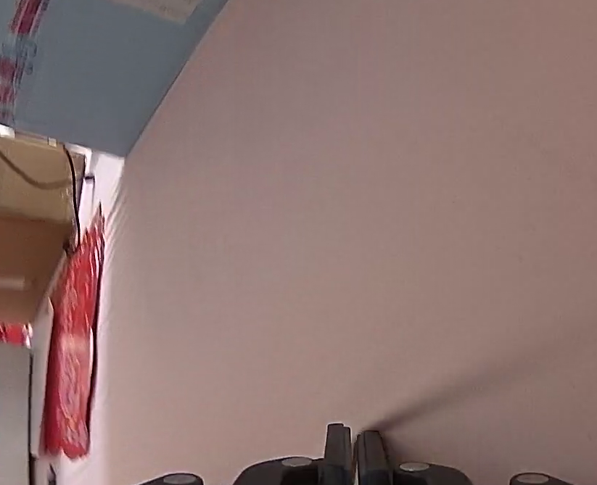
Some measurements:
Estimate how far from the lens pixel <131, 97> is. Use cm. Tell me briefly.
44.5 centimeters, roughly.
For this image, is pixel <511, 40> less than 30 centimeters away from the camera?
Yep.
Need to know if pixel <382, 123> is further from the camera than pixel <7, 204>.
Nope.
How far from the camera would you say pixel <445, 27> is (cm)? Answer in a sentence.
It's 17.3 centimeters away.
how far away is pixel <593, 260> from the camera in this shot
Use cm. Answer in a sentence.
Its depth is about 11.2 centimeters.
